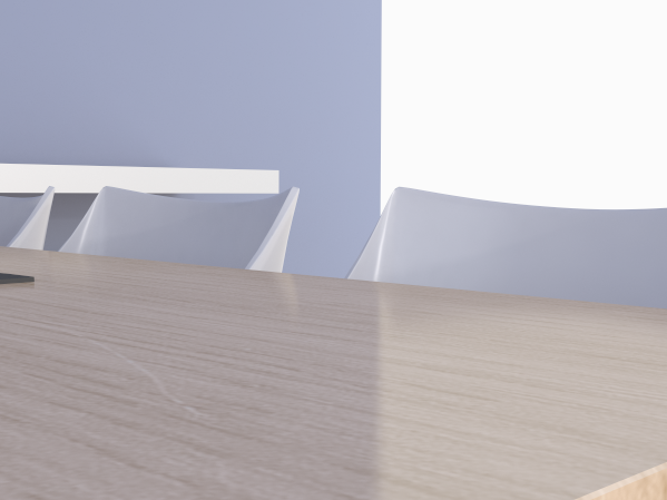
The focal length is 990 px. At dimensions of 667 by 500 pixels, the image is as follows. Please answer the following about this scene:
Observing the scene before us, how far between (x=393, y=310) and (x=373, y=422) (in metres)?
0.28

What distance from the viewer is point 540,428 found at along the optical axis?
0.29 metres

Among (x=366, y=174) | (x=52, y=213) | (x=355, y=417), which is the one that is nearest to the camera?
(x=355, y=417)

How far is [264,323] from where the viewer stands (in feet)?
1.71

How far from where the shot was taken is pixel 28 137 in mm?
2628

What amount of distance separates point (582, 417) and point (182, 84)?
276cm

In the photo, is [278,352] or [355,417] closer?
[355,417]

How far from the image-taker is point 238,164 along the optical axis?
3.12 meters

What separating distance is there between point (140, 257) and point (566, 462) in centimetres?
124

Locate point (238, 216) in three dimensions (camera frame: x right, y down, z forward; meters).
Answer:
(-0.13, -0.05, 1.34)

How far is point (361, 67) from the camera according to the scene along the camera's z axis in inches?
137

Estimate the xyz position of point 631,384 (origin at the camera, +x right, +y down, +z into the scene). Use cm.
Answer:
(11, 5, 36)

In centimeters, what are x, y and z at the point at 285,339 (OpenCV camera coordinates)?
(-2, 4, 47)

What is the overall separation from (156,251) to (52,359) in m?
1.03

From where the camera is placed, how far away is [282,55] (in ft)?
10.6

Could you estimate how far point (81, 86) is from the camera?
107 inches

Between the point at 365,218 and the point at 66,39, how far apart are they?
1.28m

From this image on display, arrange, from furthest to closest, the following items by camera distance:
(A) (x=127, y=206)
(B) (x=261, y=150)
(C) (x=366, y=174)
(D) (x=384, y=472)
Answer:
(C) (x=366, y=174) > (B) (x=261, y=150) > (A) (x=127, y=206) > (D) (x=384, y=472)

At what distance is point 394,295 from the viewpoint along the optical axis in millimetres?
659

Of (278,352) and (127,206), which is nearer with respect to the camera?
(278,352)

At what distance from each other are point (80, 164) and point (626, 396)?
2.55m

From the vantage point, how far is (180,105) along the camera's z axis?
2.95 meters

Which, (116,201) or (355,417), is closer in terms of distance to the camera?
(355,417)
